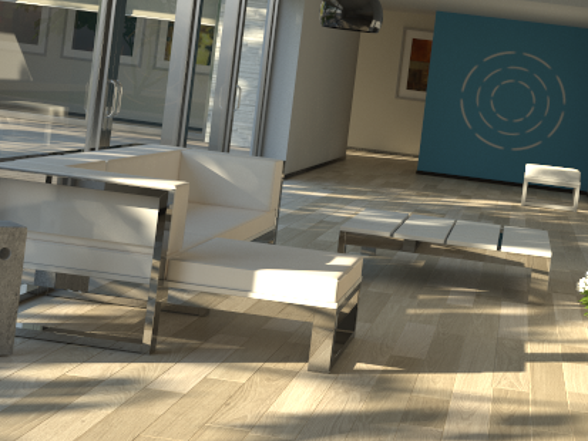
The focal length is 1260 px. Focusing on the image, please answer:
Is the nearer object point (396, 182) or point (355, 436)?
point (355, 436)

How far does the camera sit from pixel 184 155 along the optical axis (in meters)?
7.09

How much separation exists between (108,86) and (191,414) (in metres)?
3.95

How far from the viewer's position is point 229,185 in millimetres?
7055

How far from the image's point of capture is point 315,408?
449 cm

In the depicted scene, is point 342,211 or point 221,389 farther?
point 342,211

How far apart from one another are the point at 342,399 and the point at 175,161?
2.68m

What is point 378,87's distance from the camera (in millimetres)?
20606

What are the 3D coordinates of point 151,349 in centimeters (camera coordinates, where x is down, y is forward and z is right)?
(49, 506, -54)

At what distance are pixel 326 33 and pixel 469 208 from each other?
11.5 ft

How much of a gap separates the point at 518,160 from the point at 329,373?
39.1ft

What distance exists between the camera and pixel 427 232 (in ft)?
24.5

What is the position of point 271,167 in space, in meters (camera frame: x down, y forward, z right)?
(-0.30, 7.01, -0.12)

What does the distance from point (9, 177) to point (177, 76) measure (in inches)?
176

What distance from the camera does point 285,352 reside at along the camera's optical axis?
533 cm

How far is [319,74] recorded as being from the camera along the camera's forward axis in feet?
49.2

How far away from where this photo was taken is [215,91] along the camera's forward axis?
11.1m

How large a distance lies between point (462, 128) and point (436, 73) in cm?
82

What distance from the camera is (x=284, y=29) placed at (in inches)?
530

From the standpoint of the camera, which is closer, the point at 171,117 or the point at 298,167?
the point at 171,117

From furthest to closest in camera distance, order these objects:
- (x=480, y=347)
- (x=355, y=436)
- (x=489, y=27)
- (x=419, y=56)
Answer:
(x=419, y=56) → (x=489, y=27) → (x=480, y=347) → (x=355, y=436)

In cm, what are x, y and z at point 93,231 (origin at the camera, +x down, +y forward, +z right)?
(4, 513, -78)

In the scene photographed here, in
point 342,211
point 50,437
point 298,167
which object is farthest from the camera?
point 298,167
